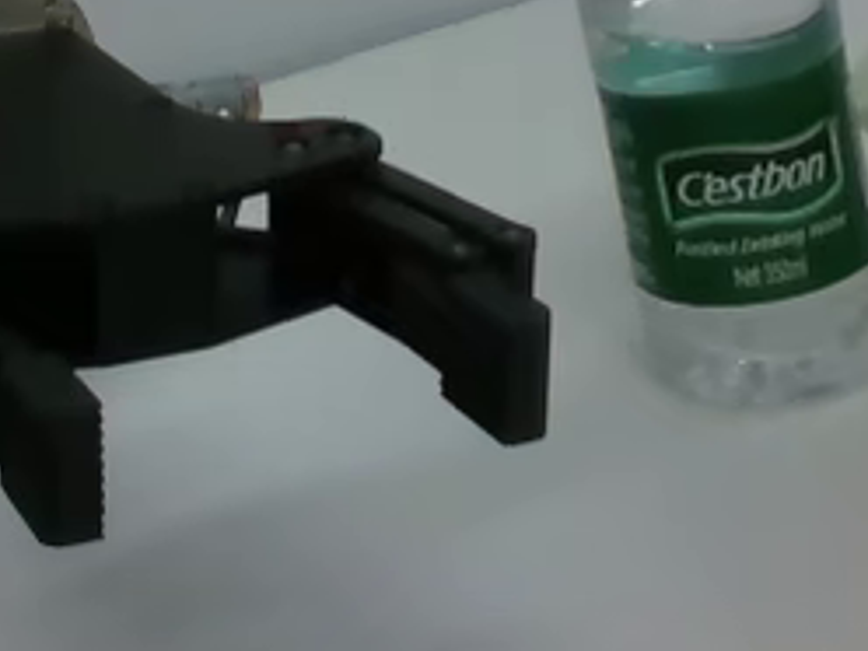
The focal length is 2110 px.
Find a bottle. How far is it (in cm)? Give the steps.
Location: (722, 103)
Opposite edges: (585, 51), (837, 9)
Size in the image = sqrt((837 - 585)^2 + (51 - 9)^2) = 255 px
Real size: about 5.8 cm
Distance from the camera = focal length * real size / size in the image = 2110 * 5.8 / 255 = 48.0 cm
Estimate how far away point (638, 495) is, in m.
0.488
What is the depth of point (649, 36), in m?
0.490
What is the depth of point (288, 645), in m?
0.461
